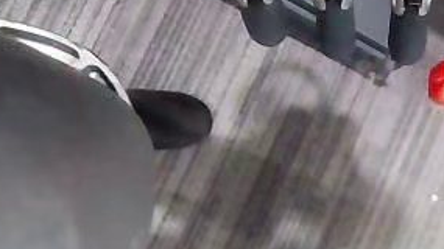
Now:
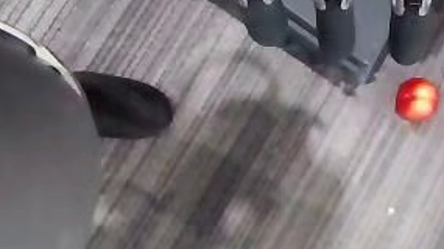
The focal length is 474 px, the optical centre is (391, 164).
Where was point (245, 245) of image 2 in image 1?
[293, 243]
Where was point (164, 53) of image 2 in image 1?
[198, 64]
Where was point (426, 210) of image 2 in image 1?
out of view
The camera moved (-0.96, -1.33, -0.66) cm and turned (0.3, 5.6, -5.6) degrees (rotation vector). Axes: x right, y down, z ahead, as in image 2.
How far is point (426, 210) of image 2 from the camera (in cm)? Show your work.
Same point in image 1: out of view, so can't triangulate
Estimated depth ≈ 69.6 cm
